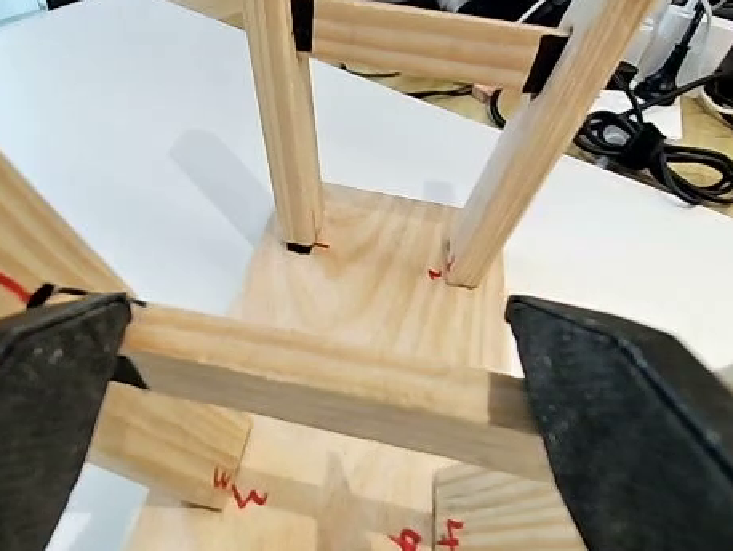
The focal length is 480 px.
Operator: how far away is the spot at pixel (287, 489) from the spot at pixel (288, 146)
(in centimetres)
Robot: 15.4 centimetres
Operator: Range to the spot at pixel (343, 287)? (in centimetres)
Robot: 26.8 centimetres
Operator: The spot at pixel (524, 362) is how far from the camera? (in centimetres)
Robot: 9.7 centimetres
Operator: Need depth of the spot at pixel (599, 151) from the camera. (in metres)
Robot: 0.412 metres
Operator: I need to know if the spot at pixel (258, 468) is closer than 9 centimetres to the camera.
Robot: no
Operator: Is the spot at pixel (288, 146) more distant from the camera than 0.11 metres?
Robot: yes
